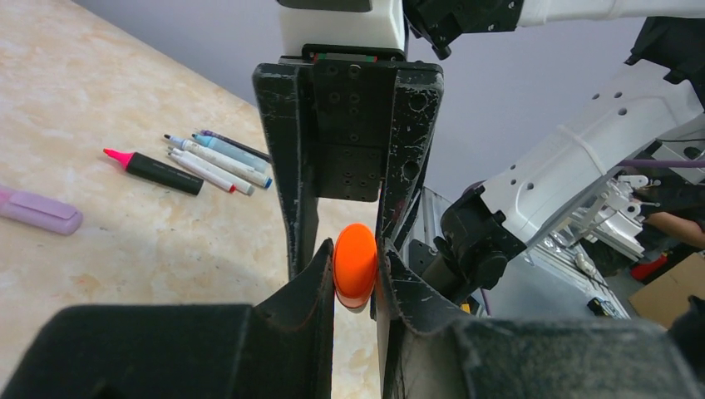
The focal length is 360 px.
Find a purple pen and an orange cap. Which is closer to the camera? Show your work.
Purple pen: pixel (27, 208), depth ≈ 27.3 cm
Orange cap: pixel (356, 245), depth ≈ 12.4 cm
Compare the depths: 12.4 < 27.3
Answer: orange cap
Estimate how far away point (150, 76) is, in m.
0.529
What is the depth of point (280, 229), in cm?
42.9
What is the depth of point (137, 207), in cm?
34.4
